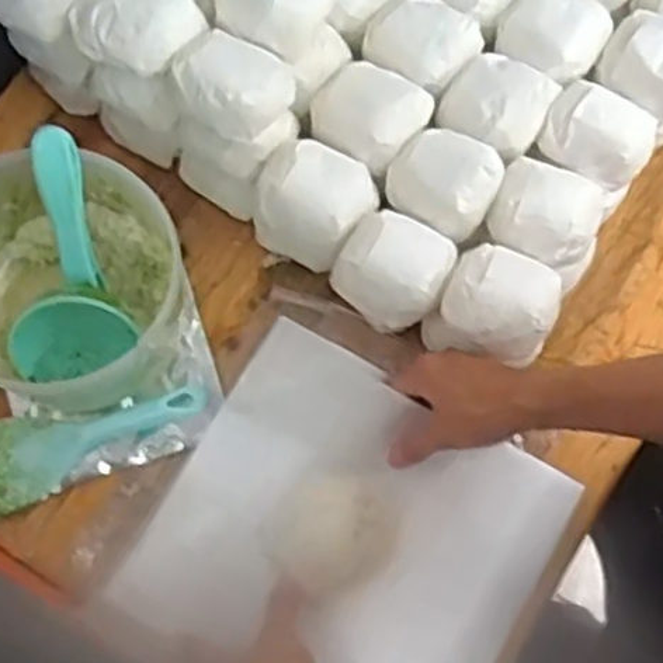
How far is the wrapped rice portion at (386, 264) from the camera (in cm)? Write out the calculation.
Opposite edges: (431, 228), (373, 327)
Physical size ≈ 8.5 cm
Size in pixels = √((431 - 373)² + (327 - 228)²) = 115 px
Focal length ≈ 920 px
Depth = focal length · physical size / size in pixels = 920 · 8.5 / 115 = 68.0 cm
